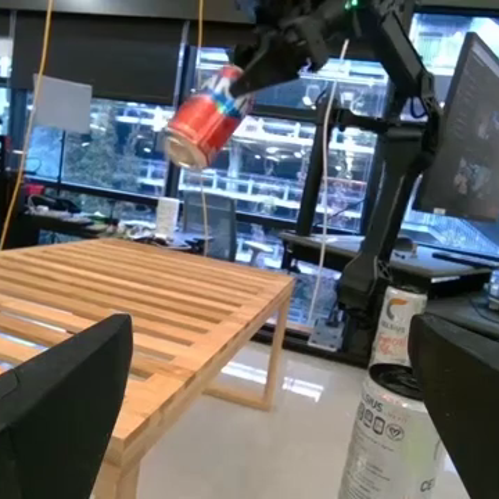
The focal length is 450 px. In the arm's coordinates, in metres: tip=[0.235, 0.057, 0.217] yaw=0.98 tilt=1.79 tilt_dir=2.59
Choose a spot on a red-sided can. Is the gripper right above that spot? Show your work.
Red-sided can: at (209, 117)
Spot straight below the gripper: below the image
Offset right in the image ≈ -0.051 m
Offset up in the image ≈ 0.399 m
Image right, in the arm's axes = (cos(yaw), sin(yaw)) = (cos(0.98), sin(0.98)) = (0.557, 0.830)
Image up, in the arm's axes = (-sin(yaw), cos(yaw)) = (-0.830, 0.557)
Move = offset right · image right + offset up · image up = -0.051 · (0.557, 0.830) + 0.399 · (-0.830, 0.557) = (-0.360, 0.180) m
Target = tip + move = (0.235, 0.057) + (-0.360, 0.180) = (-0.125, 0.237) m
Length of the move = √((-0.360)² + 0.180²) = 0.402 m
Lined up (within 0.02 m)? 0.402 ≥ 0.02, so no
